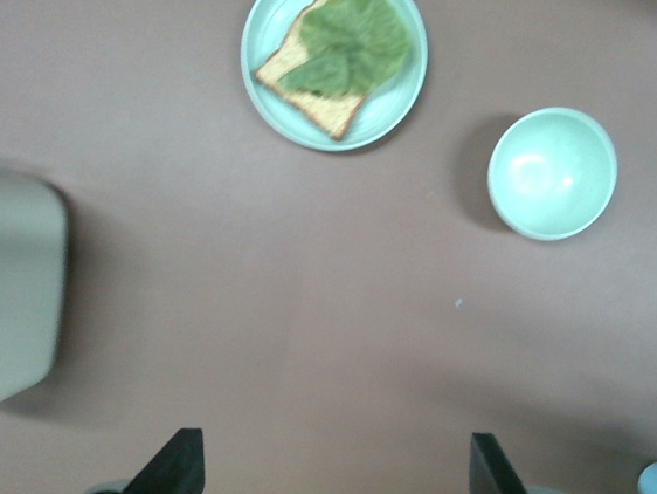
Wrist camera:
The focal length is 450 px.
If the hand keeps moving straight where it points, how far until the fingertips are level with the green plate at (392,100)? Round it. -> 36cm.
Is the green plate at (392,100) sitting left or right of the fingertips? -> Right.
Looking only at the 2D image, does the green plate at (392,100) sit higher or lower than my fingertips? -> Higher.
